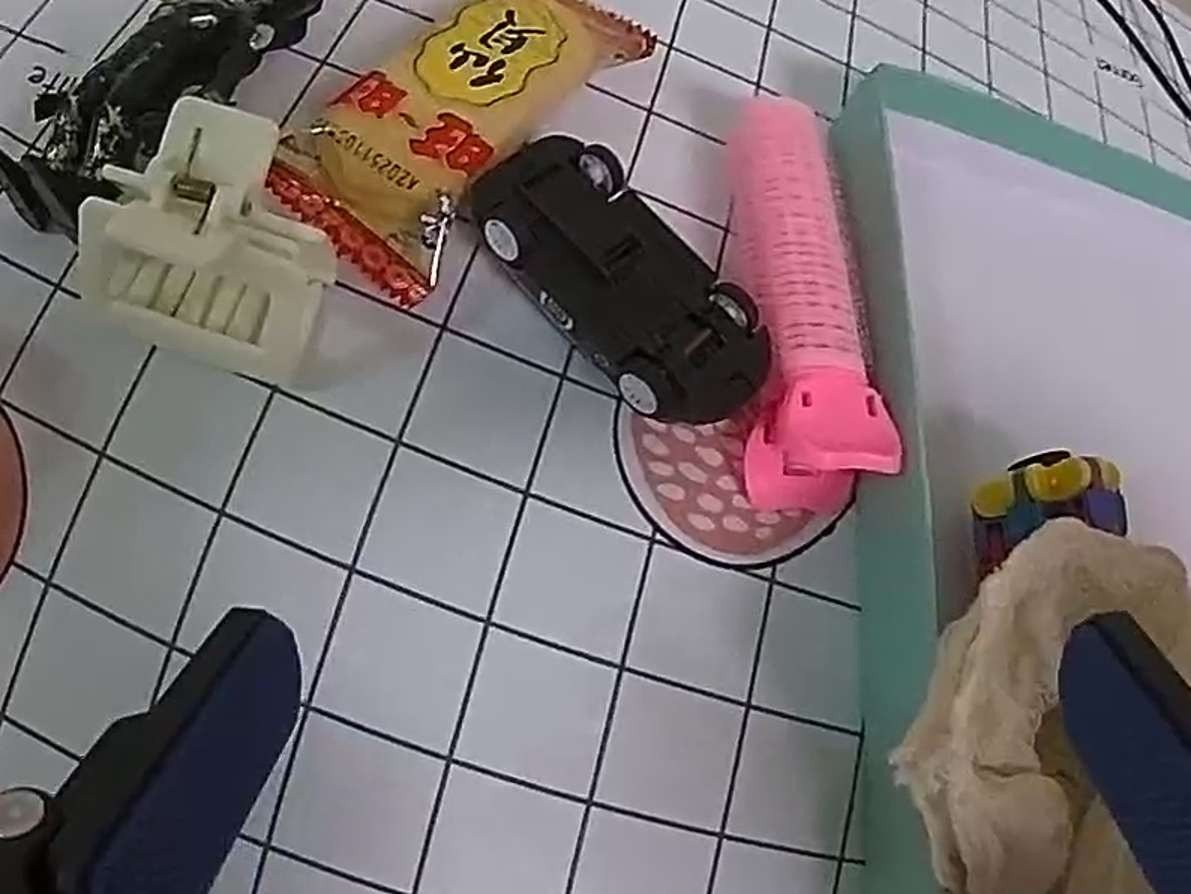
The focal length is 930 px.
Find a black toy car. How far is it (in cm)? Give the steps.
Position in the image: (606, 270)
Edge pixels: (507, 160), (743, 407)
Size in pixels = sqrt((743 - 507)**2 + (407 - 160)**2) = 342 px
Real size ~ 7.5 cm
Distance = focal length * real size / size in pixels = 930 * 7.5 / 342 = 20.4 cm
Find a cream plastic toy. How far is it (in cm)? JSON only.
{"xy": [191, 257], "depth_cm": 14.3}
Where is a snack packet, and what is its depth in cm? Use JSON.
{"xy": [381, 162], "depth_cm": 18.8}
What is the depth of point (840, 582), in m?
0.209
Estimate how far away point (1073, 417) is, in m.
0.254
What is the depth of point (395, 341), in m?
0.197
